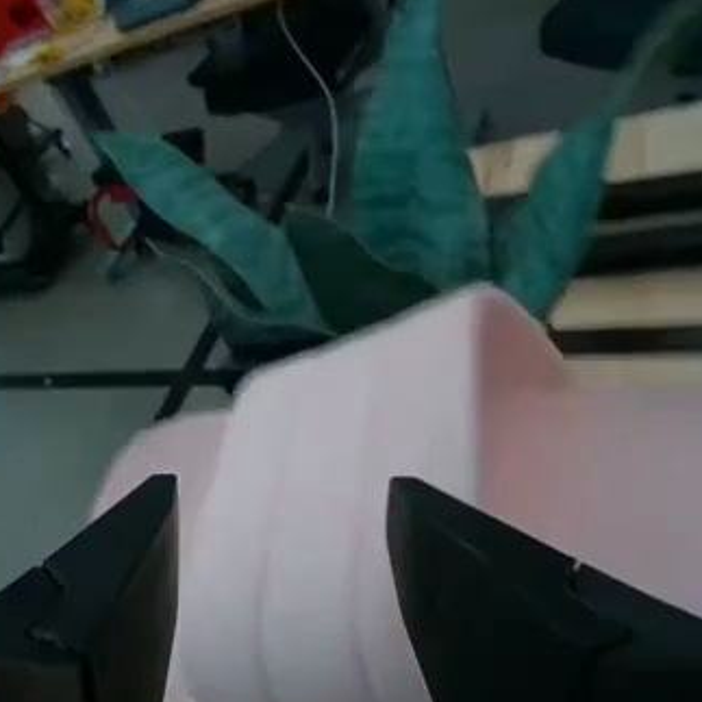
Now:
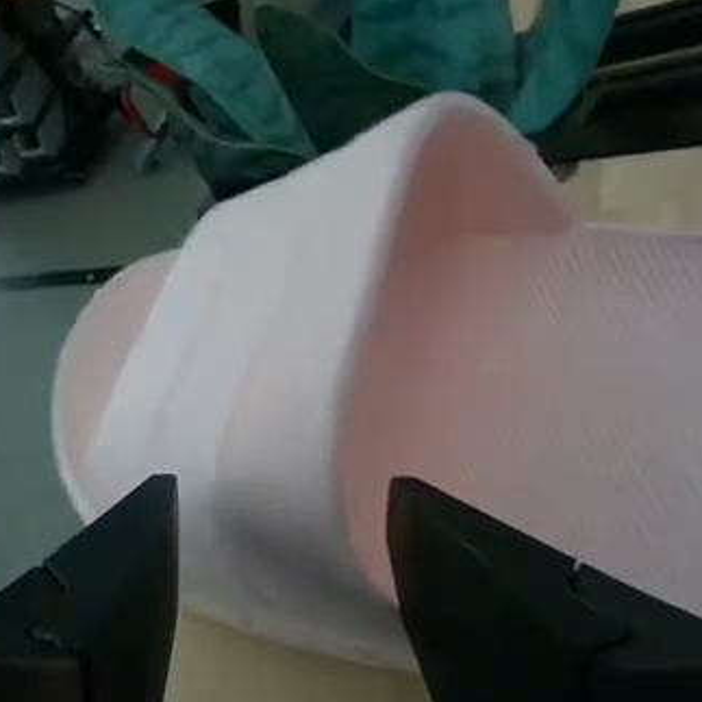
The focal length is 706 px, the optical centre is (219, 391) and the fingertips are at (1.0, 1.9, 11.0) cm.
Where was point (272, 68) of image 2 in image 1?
[294, 251]
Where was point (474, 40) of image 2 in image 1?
[458, 233]
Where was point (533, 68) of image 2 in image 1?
[514, 267]
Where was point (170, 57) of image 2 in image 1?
[193, 228]
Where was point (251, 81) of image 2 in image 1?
[261, 252]
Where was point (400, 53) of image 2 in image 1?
[392, 236]
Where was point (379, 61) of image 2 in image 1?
[372, 241]
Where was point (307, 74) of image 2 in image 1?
[323, 259]
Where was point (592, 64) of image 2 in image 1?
[567, 274]
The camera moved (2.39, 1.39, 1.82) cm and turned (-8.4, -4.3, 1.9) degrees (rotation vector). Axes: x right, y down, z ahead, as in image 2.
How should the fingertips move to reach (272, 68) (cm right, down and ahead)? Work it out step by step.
Same point in image 1: (294, 251)
Lens distortion: small
Without the rotation = (294, 251) rotated by (8.4, 4.3, -1.9) degrees = (346, 134)
Disparity in x = 346 - 272 = 74 px
Pixels from centre = 346 - 219 = 127 px
Depth = (focal length × move right - pixels from centre × move ahead) / disparity = (706 × 2.39 - 127 × 1.82) / 74 = (1687.34 - 231.14) / 74 = 1456.2 / 74 = 19.7 cm
Right of the camera = (x - centre x) × depth / focal length = (272 - 219) × 19.7 / 706 = 1.5 cm
Down from the camera = (y - centre y) × depth / focal length = (68 - 391) × 19.7 / 706 = -9.0 cm
Offset = (right, down, depth) - fingertips = (1.5, -9.0, 19.7) - (1.0, 1.9, 11.0) = (0.5, -10.9, 8.7) cm
Would the fingertips close on that exact spot? no
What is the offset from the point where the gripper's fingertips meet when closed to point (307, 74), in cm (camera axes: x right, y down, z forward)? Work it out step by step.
Same point in image 1: (323, 259)
Lens distortion: small
Without the rotation = (323, 259) rotated by (8.4, 4.3, -1.9) degrees = (377, 141)
Disparity in x = 377 - 307 = 70 px
Pixels from centre = 377 - 219 = 158 px
Depth = (focal length × move right - pixels from centre × move ahead) / disparity = (706 × 2.39 - 158 × 1.82) / 70 = (1687.34 - 287.56) / 70 = 1399.78 / 70 = 20.0 cm
Right of the camera = (x - centre x) × depth / focal length = (307 - 219) × 20.0 / 706 = 2.5 cm
Down from the camera = (y - centre y) × depth / focal length = (74 - 391) × 20.0 / 706 = -9.0 cm
Offset = (right, down, depth) - fingertips = (2.5, -9.0, 20.0) - (1.0, 1.9, 11.0) = (1.5, -10.9, 9.0) cm
Would the fingertips close on that exact spot? no
